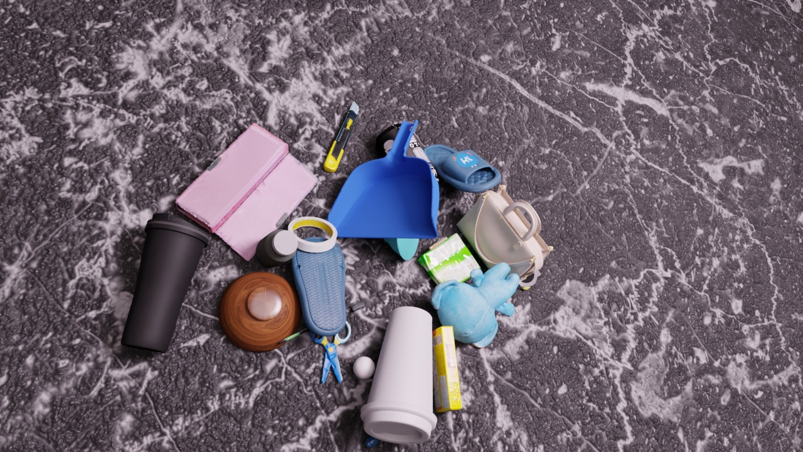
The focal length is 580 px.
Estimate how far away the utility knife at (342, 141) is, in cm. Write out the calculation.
Edges: (355, 102), (328, 172)
Actual span across the view ≈ 16.1 cm
Span in the image = √((355 - 328)² + (172 - 102)²) = 75 px
Depth = focal length × actual span / span in the image = 580 × 16.1 / 75 = 124.5 cm
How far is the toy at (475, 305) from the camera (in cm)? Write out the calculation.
Edges: (431, 304), (513, 304)
Actual span across the view ≈ 16.2 cm
Span in the image = 513 - 431 = 82 px
Depth = focal length × actual span / span in the image = 580 × 16.2 / 82 = 114.6 cm
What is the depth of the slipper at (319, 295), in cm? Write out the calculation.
Edges: (316, 253), (329, 335)
Actual span across the view ≈ 15.5 cm
Span in the image = √((329 - 316)² + (335 - 253)²) = 83 px
Depth = focal length × actual span / span in the image = 580 × 15.5 / 83 = 108.3 cm
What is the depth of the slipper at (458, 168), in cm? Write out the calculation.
Edges: (431, 144), (489, 189)
Actual span across the view ≈ 15.5 cm
Span in the image = √((489 - 431)² + (189 - 144)²) = 73 px
Depth = focal length × actual span / span in the image = 580 × 15.5 / 73 = 123.2 cm
